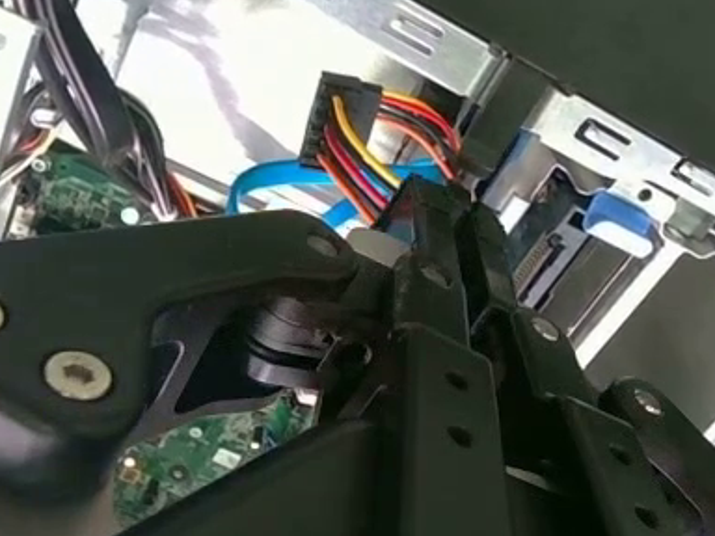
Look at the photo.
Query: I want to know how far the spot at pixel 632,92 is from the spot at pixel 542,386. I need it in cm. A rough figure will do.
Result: 7 cm.
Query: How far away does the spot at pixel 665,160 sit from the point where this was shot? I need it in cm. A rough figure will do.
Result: 16 cm.
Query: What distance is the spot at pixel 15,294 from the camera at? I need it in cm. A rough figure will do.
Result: 8 cm.
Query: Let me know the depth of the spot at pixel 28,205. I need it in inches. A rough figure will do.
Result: 13 in.
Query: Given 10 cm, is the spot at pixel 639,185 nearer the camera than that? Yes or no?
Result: No.
